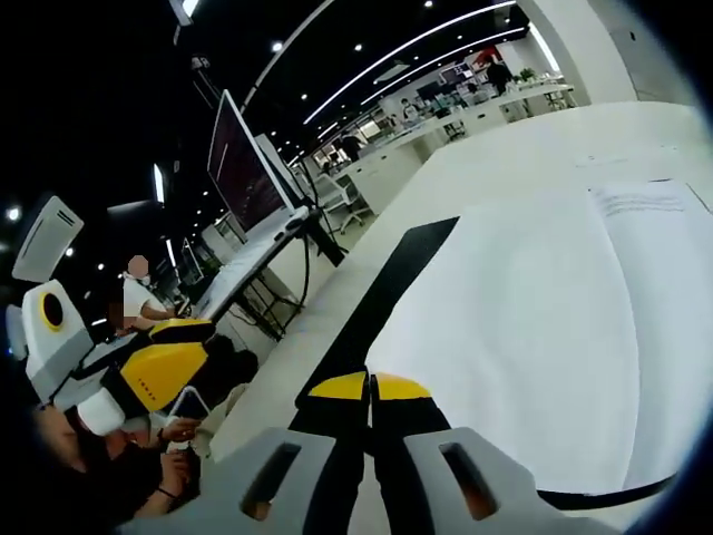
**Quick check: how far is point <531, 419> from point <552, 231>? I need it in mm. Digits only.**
181

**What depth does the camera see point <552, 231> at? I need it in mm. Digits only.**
179

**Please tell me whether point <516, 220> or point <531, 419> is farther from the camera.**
point <516, 220>

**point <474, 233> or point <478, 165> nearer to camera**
point <474, 233>

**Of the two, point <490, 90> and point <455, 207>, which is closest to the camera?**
point <455, 207>

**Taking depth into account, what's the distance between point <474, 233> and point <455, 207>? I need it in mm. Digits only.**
110

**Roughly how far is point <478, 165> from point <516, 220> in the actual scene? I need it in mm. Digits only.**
299

